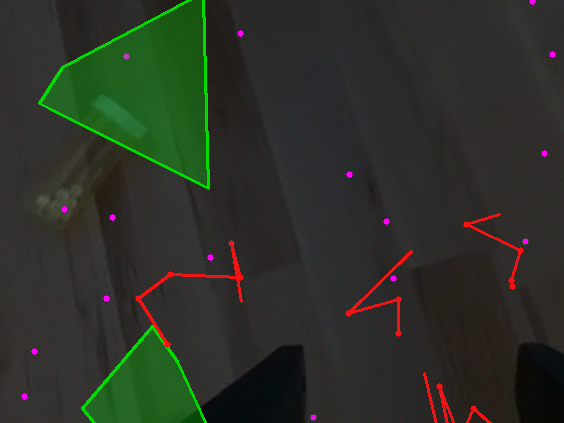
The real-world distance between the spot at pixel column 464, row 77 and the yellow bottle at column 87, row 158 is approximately 19 centimetres.
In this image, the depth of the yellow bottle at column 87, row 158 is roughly 33 centimetres.
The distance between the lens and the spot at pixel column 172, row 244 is 31 centimetres.
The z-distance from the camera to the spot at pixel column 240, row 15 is 35 centimetres.
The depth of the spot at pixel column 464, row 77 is 32 centimetres.
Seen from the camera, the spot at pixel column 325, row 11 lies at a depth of 34 centimetres.
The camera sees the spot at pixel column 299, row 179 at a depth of 31 centimetres.
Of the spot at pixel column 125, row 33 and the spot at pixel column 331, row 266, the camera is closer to the spot at pixel column 331, row 266.
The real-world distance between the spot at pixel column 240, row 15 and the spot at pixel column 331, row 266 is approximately 14 centimetres.
